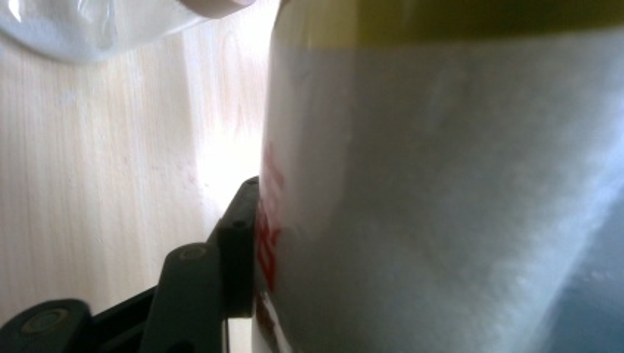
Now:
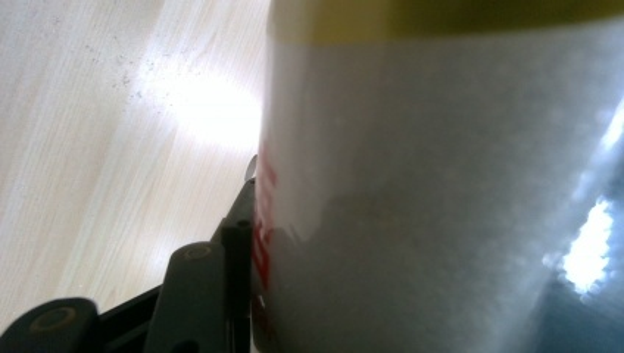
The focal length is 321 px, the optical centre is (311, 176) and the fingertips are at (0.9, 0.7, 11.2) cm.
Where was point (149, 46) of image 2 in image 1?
[195, 143]
